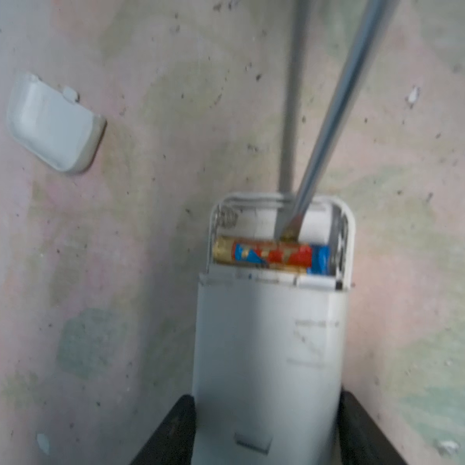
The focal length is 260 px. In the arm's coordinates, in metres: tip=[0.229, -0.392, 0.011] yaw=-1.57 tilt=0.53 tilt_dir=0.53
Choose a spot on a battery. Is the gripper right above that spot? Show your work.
Battery: pixel (293, 257)
Where the gripper would land: (261, 405)
Gap right in the picture ≈ 0.012 m
Gap up in the picture ≈ 0.050 m
Picture right, in the arm's axes = (cos(yaw), sin(yaw)) = (cos(-1.57), sin(-1.57)) = (0.001, -1.000)
Picture up, in the arm's axes = (-sin(yaw), cos(yaw)) = (1.000, 0.001)
Move = gap right × picture right + gap up × picture up = 0.012 × (0.001, -1.000) + 0.050 × (1.000, 0.001) = (0.050, -0.012) m
Goal = tip + move = (0.229, -0.392) + (0.050, -0.012) = (0.279, -0.404) m
Length of the move = √(0.050² + (-0.012)²) = 0.051 m
Lined up (within 0.02 m)? 0.051 ≥ 0.02, so no
